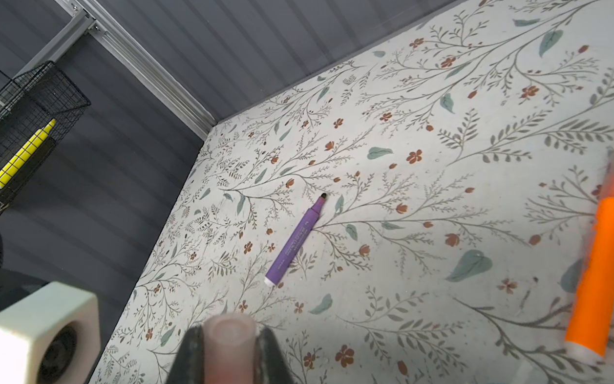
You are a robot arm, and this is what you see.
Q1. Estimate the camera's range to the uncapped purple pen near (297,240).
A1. 40.1 cm.

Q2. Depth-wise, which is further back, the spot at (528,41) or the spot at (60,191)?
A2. The spot at (60,191).

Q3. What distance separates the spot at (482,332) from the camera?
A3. 26.9 cm.

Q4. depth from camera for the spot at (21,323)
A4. 8.7 cm.

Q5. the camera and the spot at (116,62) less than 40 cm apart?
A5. No.

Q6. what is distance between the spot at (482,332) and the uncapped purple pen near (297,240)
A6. 18.9 cm.

